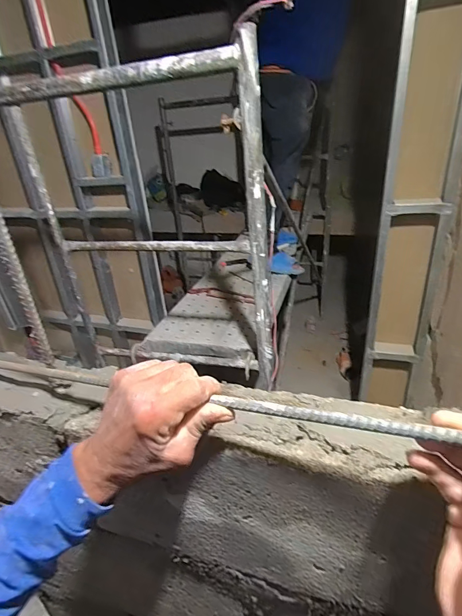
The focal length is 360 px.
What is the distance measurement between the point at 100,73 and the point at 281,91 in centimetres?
106.2

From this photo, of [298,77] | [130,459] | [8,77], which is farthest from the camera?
[8,77]

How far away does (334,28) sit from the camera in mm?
1914

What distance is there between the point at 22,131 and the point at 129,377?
988 millimetres

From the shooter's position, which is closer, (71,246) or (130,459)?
(130,459)

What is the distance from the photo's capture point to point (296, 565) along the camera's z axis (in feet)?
1.199

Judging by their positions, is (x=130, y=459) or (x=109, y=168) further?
(x=109, y=168)

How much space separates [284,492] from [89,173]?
1.764m

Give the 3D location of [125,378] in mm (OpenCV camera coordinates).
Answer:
(-88, 59, 300)

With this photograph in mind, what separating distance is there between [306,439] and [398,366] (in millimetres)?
1439

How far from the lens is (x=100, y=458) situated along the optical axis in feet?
0.945

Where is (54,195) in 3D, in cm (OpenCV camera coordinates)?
(-91.8, -58.4, 187.2)

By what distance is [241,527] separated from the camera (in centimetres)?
36.7

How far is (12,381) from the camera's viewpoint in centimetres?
43.6

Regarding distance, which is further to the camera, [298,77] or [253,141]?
[298,77]

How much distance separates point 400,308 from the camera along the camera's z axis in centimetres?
144.9

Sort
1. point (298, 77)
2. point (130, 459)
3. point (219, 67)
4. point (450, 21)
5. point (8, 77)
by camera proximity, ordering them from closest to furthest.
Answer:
1. point (130, 459)
2. point (219, 67)
3. point (450, 21)
4. point (298, 77)
5. point (8, 77)

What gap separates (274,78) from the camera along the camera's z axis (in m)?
1.588

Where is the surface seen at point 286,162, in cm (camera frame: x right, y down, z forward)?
(27.5, -72.5, 178.5)

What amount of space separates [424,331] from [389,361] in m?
0.210

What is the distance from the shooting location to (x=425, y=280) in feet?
4.530

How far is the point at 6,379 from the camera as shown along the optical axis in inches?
17.56

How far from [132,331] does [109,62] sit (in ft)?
4.301
